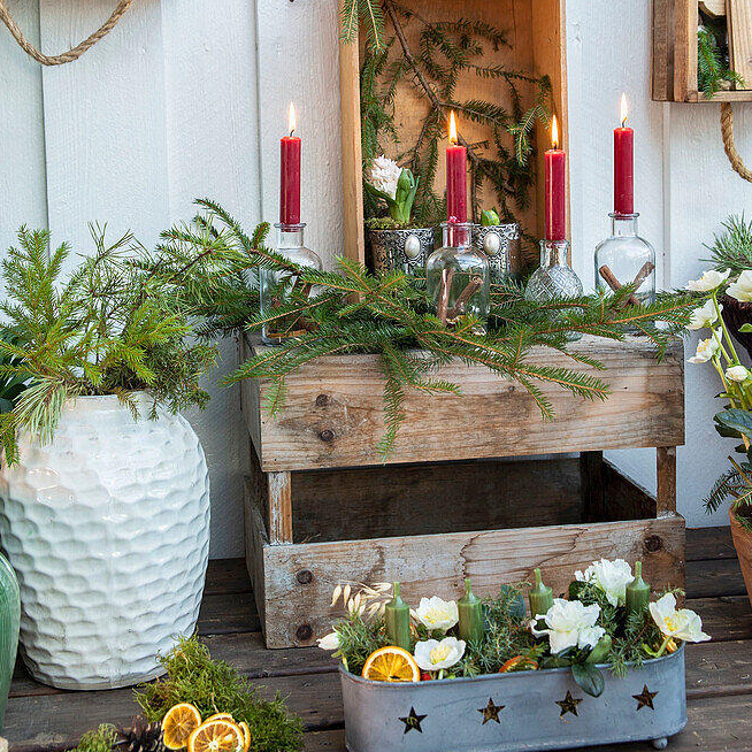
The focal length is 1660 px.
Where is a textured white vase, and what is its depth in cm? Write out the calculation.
Position in the image: (106, 541)
Opposite edges: (91, 688), (119, 401)
Size in the image = √((119 − 91)² + (688 − 401)²) = 288 px
Actual size ≈ 31.2 cm
Depth = focal length × actual size / size in the image = 1660 × 31.2 / 288 = 179.8 cm
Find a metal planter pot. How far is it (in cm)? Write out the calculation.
Position in the image: (508, 714)
Opposite edges: (346, 724), (682, 701)
Size in the image = √((682 − 346)² + (724 − 701)²) = 337 px
Actual size ≈ 33.1 cm
Depth = focal length × actual size / size in the image = 1660 × 33.1 / 337 = 163.0 cm
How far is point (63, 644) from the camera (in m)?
1.797
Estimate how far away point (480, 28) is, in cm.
224.4
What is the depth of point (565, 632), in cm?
162.0
